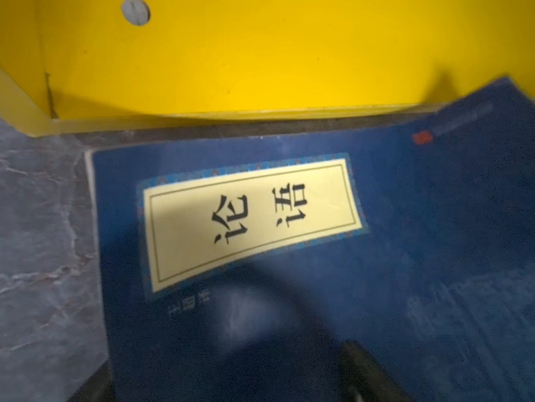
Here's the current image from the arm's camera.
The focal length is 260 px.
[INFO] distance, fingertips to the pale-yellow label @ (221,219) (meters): 0.048
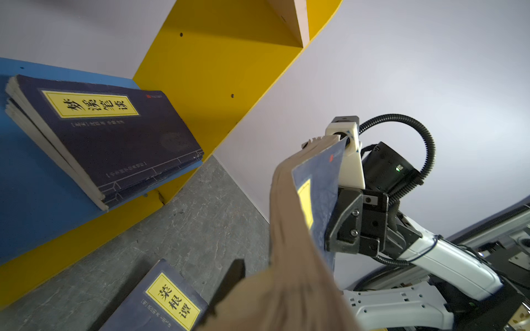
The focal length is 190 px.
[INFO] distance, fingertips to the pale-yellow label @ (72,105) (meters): 0.265
